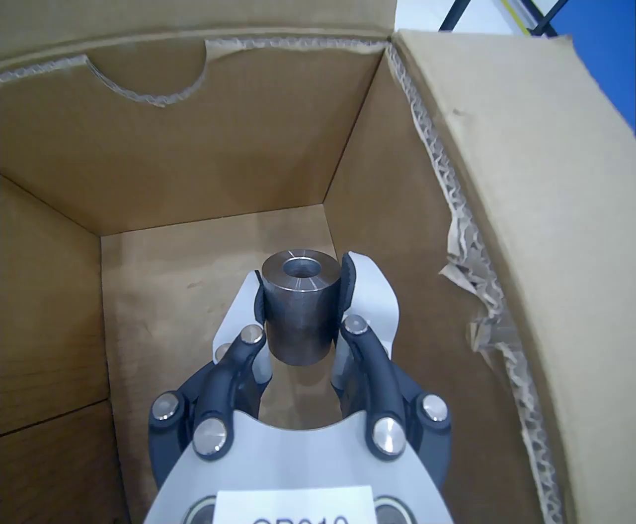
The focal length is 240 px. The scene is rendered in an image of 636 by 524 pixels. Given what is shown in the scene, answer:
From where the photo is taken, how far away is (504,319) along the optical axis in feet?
0.28

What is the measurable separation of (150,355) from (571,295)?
0.26 metres

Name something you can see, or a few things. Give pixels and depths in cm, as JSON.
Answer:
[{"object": "dark metal cylinder", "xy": [300, 309], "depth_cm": 10.2}, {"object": "box", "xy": [149, 163], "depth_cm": 15.5}]

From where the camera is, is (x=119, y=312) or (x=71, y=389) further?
(x=119, y=312)

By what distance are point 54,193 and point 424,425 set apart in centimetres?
24.3

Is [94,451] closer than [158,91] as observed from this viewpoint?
No

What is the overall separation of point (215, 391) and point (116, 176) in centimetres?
16.9

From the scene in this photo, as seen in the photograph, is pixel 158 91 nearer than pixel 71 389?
Yes

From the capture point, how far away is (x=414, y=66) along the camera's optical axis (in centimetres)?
11.0

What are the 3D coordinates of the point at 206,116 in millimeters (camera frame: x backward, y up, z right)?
(-136, 83, -61)

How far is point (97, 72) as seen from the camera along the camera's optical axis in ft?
0.32

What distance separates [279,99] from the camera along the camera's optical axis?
137mm

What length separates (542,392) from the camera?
7.5 centimetres

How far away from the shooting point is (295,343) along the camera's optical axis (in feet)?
0.37

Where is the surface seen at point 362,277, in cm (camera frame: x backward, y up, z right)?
(-9.9, -0.7, 2.1)

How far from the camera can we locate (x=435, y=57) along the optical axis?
0.11 m

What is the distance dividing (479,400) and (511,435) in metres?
0.02

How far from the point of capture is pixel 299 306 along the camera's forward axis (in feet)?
0.33
